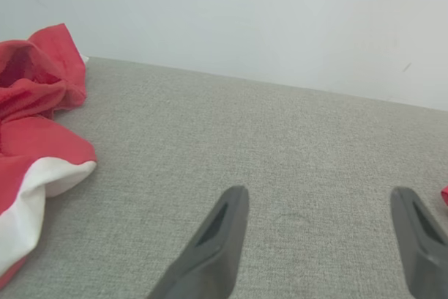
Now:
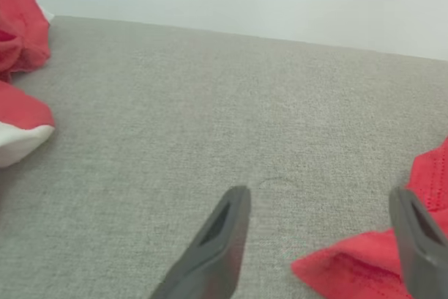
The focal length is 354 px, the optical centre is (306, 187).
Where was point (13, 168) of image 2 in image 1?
[60, 198]
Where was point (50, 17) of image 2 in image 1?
[85, 60]
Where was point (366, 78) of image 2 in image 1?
[368, 126]
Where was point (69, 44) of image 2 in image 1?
[103, 85]
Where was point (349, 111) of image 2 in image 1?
[354, 156]
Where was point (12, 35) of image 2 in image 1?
[58, 78]
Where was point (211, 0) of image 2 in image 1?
[226, 46]
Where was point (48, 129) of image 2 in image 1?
[93, 164]
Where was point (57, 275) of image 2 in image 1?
[101, 294]
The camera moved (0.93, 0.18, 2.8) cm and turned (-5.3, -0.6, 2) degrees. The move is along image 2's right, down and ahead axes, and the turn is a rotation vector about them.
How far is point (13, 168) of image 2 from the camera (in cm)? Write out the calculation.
Same point in image 1: (60, 198)
Lens distortion: too large to triangulate
Depth ≈ 18.3 cm
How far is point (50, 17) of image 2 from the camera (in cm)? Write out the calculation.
Same point in image 1: (85, 60)
Lens distortion: too large to triangulate
Depth ≈ 32.3 cm
